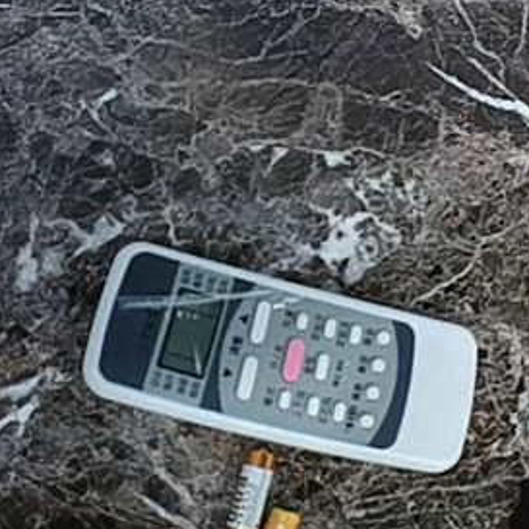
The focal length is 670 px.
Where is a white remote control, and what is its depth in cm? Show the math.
Location: (210, 343)
Edges: (264, 439), (303, 287)
Size in pixels = √((303 - 264)² + (439 - 287)²) = 157 px
Actual size ≈ 5.3 cm
Distance from the camera = focal length · actual size / size in pixels = 670 · 5.3 / 157 = 22.6 cm
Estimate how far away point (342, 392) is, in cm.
20.9
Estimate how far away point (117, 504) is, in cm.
20.0
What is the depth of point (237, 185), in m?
0.251
